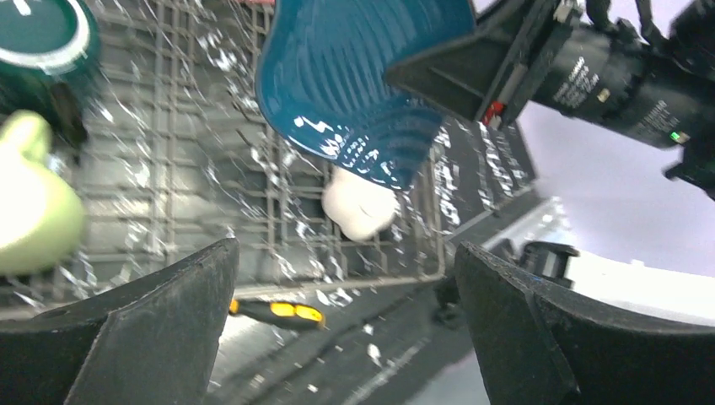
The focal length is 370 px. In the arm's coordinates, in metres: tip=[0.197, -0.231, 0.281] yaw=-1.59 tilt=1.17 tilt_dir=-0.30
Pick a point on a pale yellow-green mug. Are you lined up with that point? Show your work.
Pale yellow-green mug: at (40, 202)
Spot straight below the gripper: (202, 269)
Offset right in the image: about -0.120 m
Offset up in the image: about 0.034 m
Image right, in the arm's axes = (cos(yaw), sin(yaw)) = (cos(-1.59), sin(-1.59)) = (-0.019, -1.000)
Image up, in the arm's axes = (-sin(yaw), cos(yaw)) = (1.000, -0.019)
Move = offset right * image right + offset up * image up = -0.120 * (-0.019, -1.000) + 0.034 * (1.000, -0.019) = (0.036, 0.119) m
Target = tip + move = (0.197, -0.231) + (0.036, 0.119) = (0.233, -0.112) m
Distance to move = sqrt(0.036^2 + 0.119^2) = 0.124 m
Lined up (within 0.02 m)? 0.124 >= 0.02, so no
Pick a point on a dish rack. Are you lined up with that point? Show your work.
Dish rack: at (187, 177)
Spot straight below the gripper: (202, 269)
Offset right in the image: about -0.022 m
Offset up in the image: about 0.093 m
Image right, in the arm's axes = (cos(yaw), sin(yaw)) = (cos(-1.59), sin(-1.59)) = (-0.019, -1.000)
Image up, in the arm's axes = (-sin(yaw), cos(yaw)) = (1.000, -0.019)
Move = offset right * image right + offset up * image up = -0.022 * (-0.019, -1.000) + 0.093 * (1.000, -0.019) = (0.093, 0.020) m
Target = tip + move = (0.197, -0.231) + (0.093, 0.020) = (0.290, -0.211) m
Distance to move = sqrt(0.093^2 + 0.020^2) = 0.095 m
Lined up (within 0.02 m)? 0.095 >= 0.02, so no
